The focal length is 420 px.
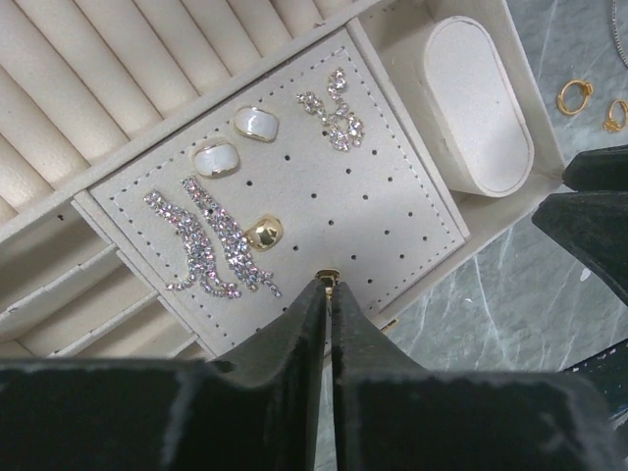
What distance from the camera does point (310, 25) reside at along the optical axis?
0.494ft

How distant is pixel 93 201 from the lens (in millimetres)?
136

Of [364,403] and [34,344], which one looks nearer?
[364,403]

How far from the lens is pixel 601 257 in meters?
0.125

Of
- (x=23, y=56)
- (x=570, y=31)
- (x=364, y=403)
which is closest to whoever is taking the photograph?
(x=364, y=403)

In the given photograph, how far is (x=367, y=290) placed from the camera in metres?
0.165

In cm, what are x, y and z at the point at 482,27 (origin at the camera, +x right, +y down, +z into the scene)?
(6.2, -7.6, 15.0)

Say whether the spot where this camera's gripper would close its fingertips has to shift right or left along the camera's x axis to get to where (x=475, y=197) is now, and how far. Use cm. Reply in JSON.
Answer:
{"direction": "right", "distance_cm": 6.5}

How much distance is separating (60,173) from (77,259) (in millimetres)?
46

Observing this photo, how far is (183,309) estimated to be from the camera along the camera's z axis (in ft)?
0.484

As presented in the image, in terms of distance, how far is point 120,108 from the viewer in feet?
0.461

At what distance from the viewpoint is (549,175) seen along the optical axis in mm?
174

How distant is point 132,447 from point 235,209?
0.120 metres

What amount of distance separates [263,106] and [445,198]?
79 millimetres

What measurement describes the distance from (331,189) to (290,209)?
0.017 metres

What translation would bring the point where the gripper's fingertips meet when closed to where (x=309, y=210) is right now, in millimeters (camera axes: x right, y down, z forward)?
(-7, -27, 6)

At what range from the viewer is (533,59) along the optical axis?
9.97 inches

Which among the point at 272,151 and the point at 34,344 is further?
the point at 34,344

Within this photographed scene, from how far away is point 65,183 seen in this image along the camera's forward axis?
5.53 inches

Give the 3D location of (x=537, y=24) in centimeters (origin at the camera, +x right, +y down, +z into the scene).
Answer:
(13.7, -13.0, 24.9)

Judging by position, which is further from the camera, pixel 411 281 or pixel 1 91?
pixel 411 281

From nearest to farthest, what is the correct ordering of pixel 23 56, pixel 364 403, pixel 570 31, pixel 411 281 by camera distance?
pixel 364 403 → pixel 23 56 → pixel 411 281 → pixel 570 31

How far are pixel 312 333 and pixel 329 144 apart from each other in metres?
0.079

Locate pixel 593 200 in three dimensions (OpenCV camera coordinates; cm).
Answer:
(8.5, -1.1, 12.1)

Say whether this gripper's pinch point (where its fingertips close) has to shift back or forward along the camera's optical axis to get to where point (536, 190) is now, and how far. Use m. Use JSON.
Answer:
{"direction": "forward", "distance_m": 0.024}

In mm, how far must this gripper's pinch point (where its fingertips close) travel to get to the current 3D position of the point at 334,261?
14

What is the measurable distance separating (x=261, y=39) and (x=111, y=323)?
0.108m
